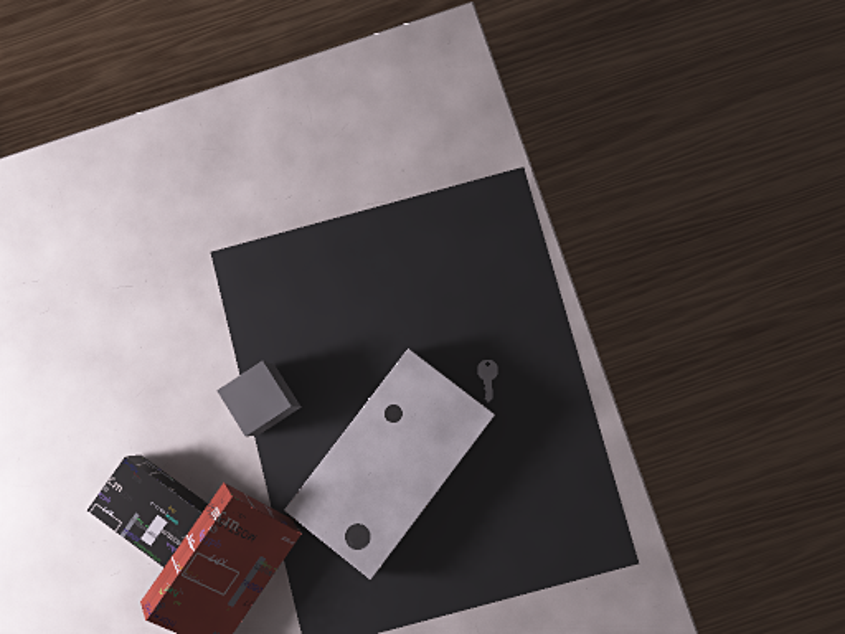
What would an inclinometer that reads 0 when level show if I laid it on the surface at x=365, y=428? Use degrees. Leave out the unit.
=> 0
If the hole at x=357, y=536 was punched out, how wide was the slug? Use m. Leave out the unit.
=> 0.022
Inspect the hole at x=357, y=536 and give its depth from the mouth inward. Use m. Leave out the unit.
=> 0.023
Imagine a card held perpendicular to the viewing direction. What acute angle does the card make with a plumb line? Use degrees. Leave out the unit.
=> 83
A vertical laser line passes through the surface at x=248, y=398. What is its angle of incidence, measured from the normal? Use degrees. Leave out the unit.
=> 0
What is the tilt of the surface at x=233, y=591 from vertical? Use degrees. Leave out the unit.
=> 56
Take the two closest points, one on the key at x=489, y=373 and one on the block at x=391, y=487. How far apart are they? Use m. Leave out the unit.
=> 0.006
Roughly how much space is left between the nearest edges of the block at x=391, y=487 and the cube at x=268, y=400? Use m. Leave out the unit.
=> 0.048
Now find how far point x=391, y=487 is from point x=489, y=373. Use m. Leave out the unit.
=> 0.133
